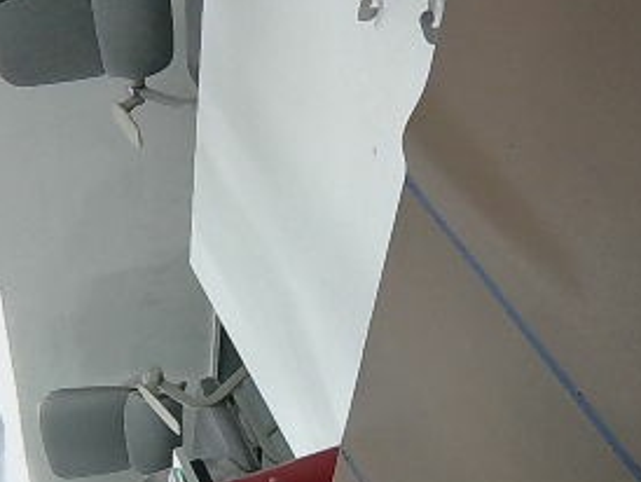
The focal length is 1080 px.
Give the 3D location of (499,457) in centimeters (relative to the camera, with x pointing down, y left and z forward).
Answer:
(18.3, -15.1, 90.4)

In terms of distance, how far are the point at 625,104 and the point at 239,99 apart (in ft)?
3.071

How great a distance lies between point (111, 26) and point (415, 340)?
68.33 inches

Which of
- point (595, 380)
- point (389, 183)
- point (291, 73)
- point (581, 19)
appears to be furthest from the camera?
point (291, 73)

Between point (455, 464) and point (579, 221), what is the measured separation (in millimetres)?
330

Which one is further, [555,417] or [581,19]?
[555,417]

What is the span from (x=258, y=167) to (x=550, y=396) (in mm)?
803

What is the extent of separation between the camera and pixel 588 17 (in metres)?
0.687

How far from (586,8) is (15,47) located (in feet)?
6.662

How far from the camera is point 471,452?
950 mm

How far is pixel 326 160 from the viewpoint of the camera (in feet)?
4.387

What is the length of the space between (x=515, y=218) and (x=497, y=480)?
248 millimetres

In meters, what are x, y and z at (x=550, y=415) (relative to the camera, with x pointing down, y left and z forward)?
(0.134, -0.177, 0.821)

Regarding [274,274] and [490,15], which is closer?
[490,15]

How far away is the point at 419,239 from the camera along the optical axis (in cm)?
94.7

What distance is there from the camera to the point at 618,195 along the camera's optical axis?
0.697 m

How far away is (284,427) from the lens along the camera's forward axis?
1.676 meters

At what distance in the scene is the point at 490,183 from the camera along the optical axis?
32.63 inches

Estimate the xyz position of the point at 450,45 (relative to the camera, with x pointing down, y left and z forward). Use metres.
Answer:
(-0.149, -0.100, 0.838)

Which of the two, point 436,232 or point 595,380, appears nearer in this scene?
point 595,380

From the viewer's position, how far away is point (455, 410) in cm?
95.9

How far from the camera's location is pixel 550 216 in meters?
0.767

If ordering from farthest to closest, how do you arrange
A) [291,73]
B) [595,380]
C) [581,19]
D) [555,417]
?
[291,73] > [555,417] > [595,380] > [581,19]
